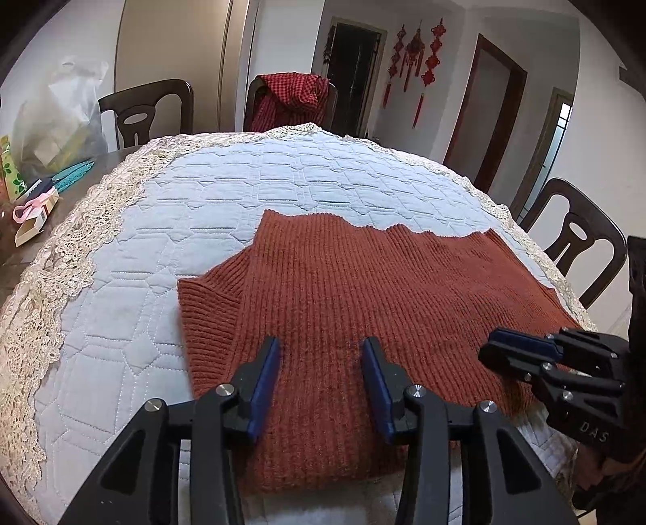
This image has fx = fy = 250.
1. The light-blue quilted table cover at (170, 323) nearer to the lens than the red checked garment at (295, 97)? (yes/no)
yes
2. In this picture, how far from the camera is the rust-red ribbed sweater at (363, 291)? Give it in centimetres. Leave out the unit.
16.1
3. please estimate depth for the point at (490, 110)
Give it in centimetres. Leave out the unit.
191.9
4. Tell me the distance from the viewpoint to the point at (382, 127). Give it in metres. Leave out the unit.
2.865
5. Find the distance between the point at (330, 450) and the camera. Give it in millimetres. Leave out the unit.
86
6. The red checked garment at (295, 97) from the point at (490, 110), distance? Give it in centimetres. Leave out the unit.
274.0
